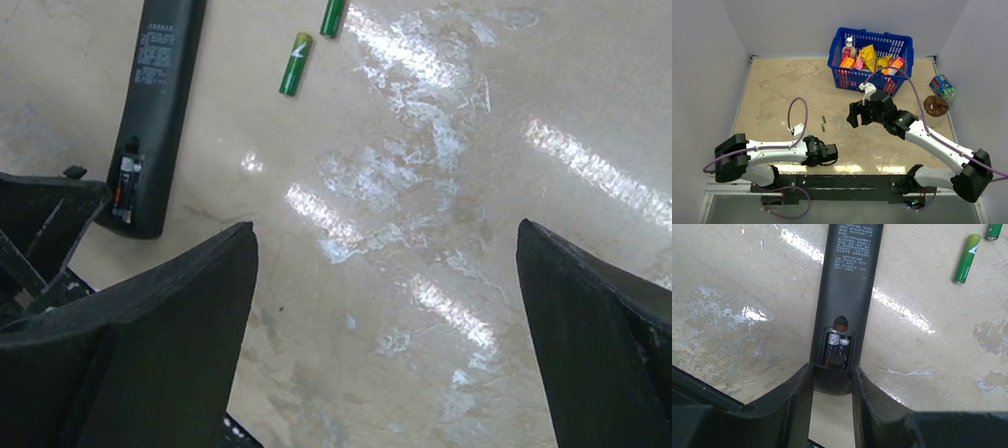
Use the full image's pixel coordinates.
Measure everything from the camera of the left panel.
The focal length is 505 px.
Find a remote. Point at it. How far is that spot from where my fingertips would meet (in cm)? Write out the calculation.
Where the fingertips would meet: pixel (385, 233), depth ≈ 14.9 cm
Remote: pixel (156, 100), depth ≈ 35.6 cm
Forward = object depth − fingertip depth = 35.6 − 14.9 = 20.7 cm
Right of the fingertips ≈ -16.5 cm
Down from the fingertips ≈ -6.9 cm
Total distance = √(forward² + right² + down²) = √(20.7² + (-16.5)² + (-6.9)²) = 27.4 cm
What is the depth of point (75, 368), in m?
0.063
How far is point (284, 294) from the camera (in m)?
0.341
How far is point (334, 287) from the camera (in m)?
0.332
